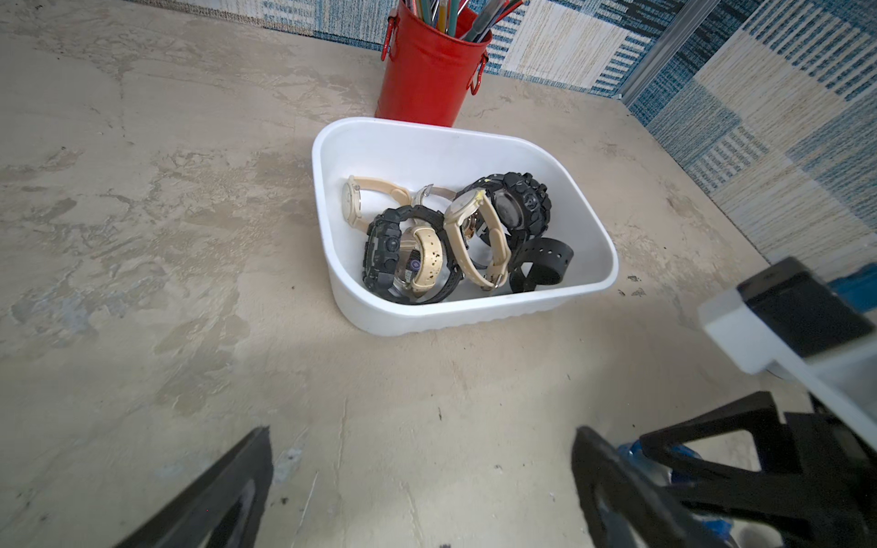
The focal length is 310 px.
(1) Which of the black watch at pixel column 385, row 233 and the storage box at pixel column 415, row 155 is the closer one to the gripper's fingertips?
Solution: The black watch.
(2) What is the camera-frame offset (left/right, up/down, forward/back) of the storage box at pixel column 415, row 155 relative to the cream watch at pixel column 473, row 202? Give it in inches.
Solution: Left 1.7 in; up 1.9 in; forward 1.9 in.
